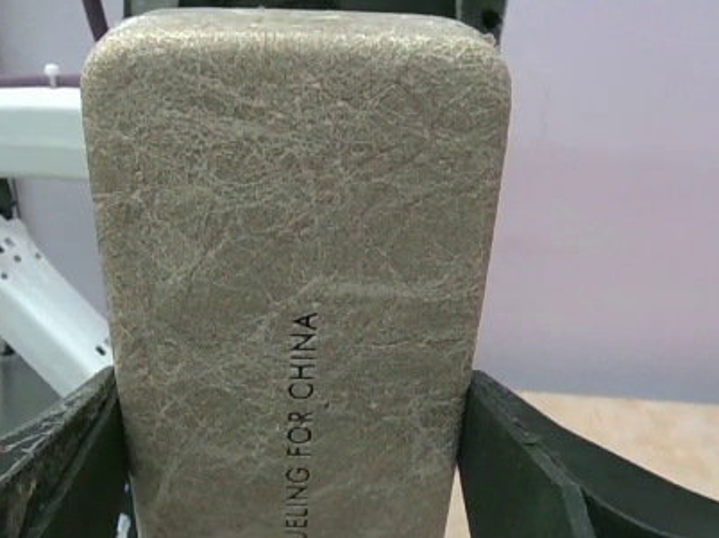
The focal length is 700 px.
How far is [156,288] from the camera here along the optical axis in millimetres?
114

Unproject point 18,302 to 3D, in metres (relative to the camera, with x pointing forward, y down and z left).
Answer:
(0.485, 0.024, 0.243)

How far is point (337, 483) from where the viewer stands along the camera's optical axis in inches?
5.31

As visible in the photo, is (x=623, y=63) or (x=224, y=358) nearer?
(x=224, y=358)

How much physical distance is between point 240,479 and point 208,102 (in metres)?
0.071

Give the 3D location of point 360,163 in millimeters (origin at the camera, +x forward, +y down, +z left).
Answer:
(108, -16, 0)

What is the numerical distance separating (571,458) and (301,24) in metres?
0.074

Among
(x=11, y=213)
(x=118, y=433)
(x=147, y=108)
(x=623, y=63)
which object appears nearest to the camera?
(x=147, y=108)

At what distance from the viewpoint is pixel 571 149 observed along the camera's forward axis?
2.426 ft

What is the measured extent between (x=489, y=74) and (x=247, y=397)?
6.8cm

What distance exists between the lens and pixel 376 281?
0.117m

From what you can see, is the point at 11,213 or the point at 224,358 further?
the point at 11,213

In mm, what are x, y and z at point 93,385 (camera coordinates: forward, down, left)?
(128, 22, 50)

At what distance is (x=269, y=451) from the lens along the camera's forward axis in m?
0.130

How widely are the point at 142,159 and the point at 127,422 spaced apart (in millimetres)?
49

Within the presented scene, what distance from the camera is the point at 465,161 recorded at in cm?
11.0

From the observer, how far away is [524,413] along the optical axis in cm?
11.8

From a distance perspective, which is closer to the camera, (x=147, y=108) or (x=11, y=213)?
(x=147, y=108)

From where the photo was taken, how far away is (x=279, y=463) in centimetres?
13.2

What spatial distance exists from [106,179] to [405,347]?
0.186ft

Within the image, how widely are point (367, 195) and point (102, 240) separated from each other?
4.3 cm

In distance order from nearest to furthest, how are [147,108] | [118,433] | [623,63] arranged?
[147,108] → [118,433] → [623,63]

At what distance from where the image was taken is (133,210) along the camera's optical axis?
0.355ft
